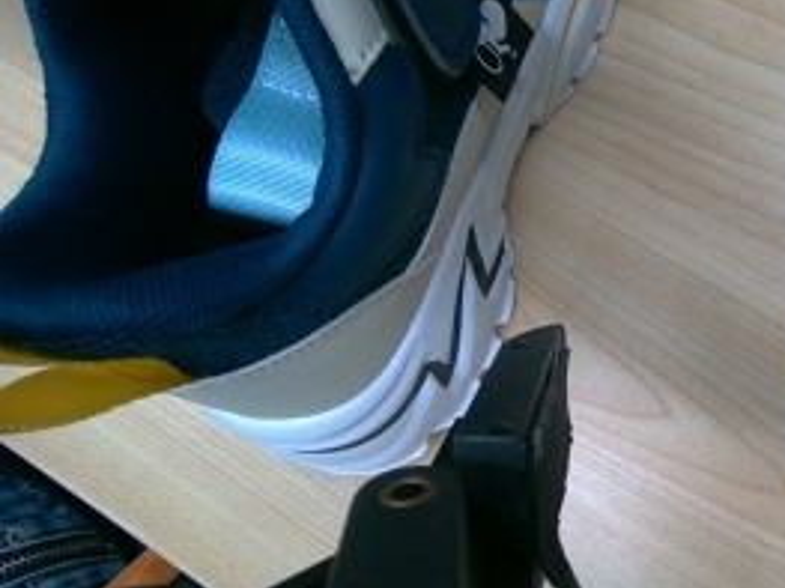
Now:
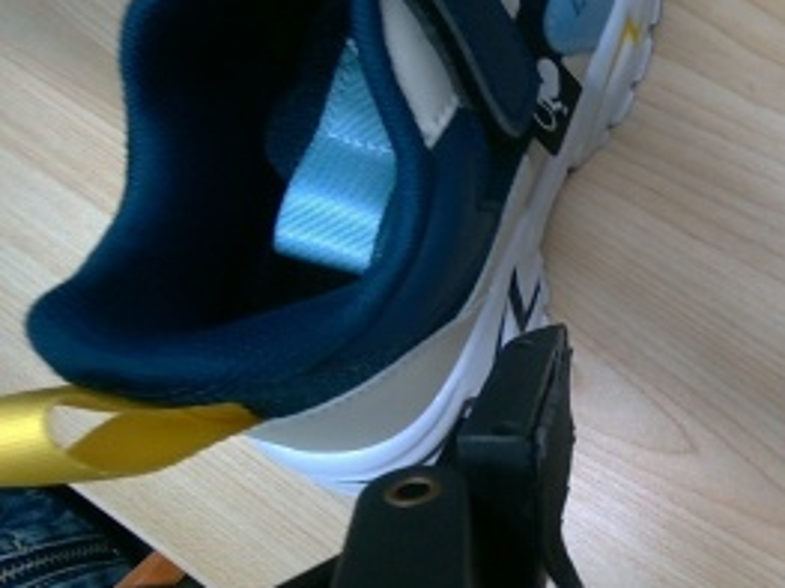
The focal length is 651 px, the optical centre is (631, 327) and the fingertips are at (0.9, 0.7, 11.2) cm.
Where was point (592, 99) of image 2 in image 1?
[550, 49]
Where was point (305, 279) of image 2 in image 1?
[242, 234]
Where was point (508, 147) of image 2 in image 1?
[450, 90]
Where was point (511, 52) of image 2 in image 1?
out of view
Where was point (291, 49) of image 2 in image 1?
out of view
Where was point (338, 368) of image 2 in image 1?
[267, 320]
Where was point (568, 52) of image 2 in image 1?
out of view
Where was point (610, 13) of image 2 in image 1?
out of view
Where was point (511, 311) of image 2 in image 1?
[471, 272]
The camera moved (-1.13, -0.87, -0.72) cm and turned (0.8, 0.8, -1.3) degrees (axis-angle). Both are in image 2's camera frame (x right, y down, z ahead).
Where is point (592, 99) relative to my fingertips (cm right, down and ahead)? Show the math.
In image 1: (550, 49)
Lens distortion: small
Without the rotation = (550, 49) rotated by (-0.8, -0.8, 1.3) degrees = (547, 57)
Disparity in x = 547 - 592 = -45 px
Pixels from centre = 547 - 631 = -84 px
Depth = (focal length * move right - pixels from centre * move ahead) / disparity = (651 * (-1.13) - (-84) * (-0.72)) / (-45) = (-735.63 - 60.48) / (-45) = -796.11 / (-45) = 17.7 cm
Right of the camera = (x - centre x) * depth / focal length = (592 - 631) * 17.7 / 651 = -1.1 cm
Down from the camera = (y - centre y) * depth / focal length = (99 - 327) * 17.7 / 651 = -6.2 cm
Offset = (right, down, depth) - fingertips = (-1.1, -6.2, 17.7) - (0.9, 0.7, 11.2) = (-2.0, -6.9, 6.5) cm
Would closing now pinch that exact spot? no
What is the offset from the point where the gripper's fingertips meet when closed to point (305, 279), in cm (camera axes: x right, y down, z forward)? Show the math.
In image 1: (242, 234)
Lens distortion: small
Without the rotation = (242, 234) rotated by (-0.8, -0.8, 1.3) degrees = (232, 234)
Disparity in x = 232 - 305 = -73 px
Pixels from centre = 232 - 631 = -399 px
Depth = (focal length * move right - pixels from centre * move ahead) / disparity = (651 * (-1.13) - (-399) * (-0.72)) / (-73) = (-735.63 - 287.28) / (-73) = -1022.91 / (-73) = 14.0 cm
Right of the camera = (x - centre x) * depth / focal length = (305 - 631) * 14.0 / 651 = -7.0 cm
Down from the camera = (y - centre y) * depth / focal length = (279 - 327) * 14.0 / 651 = -1.0 cm
Offset = (right, down, depth) - fingertips = (-7.0, -1.0, 14.0) - (0.9, 0.7, 11.2) = (-7.9, -1.7, 2.8) cm
Would closing now pinch that exact spot? no
